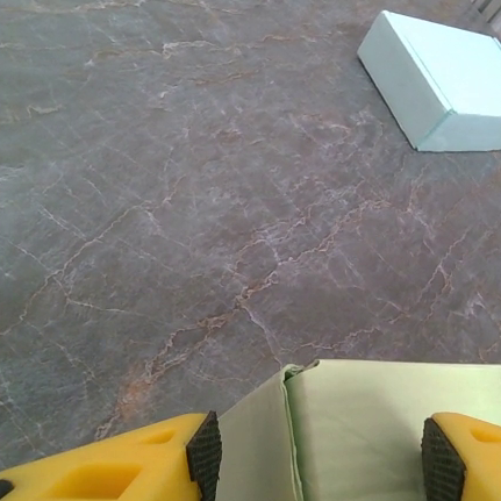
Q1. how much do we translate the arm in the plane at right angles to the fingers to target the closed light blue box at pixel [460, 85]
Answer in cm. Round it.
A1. right: 11 cm and up: 5 cm

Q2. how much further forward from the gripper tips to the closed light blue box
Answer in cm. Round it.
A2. 30 cm

